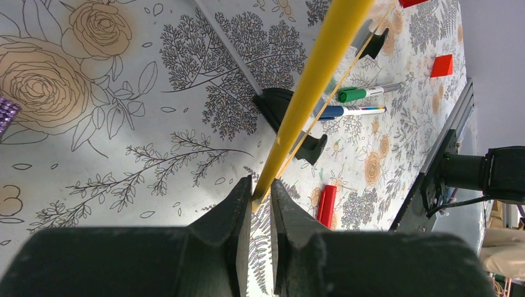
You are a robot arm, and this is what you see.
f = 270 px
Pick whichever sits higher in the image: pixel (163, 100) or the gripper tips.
pixel (163, 100)
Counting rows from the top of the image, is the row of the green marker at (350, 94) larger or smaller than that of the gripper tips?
smaller
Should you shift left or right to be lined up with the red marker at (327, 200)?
right
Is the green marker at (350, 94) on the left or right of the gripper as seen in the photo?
right
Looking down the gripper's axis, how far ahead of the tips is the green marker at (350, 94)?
140 mm
